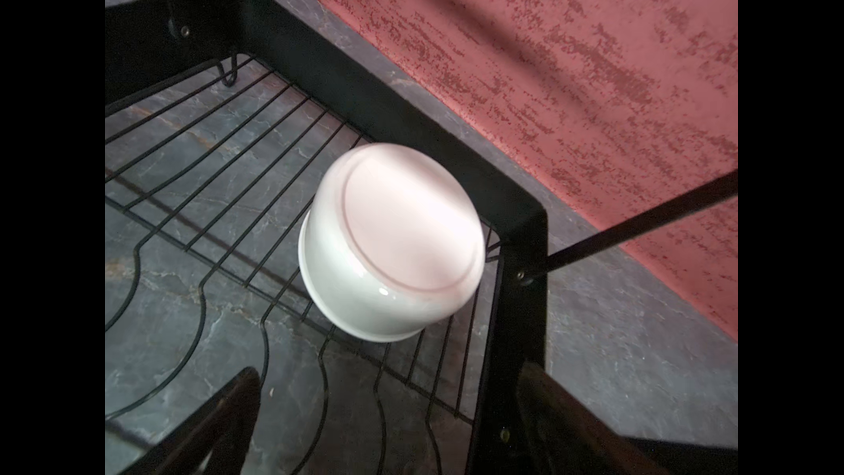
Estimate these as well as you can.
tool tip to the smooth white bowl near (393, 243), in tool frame right by 1 centimetre, up by 2 centimetres and forward by 5 centimetres
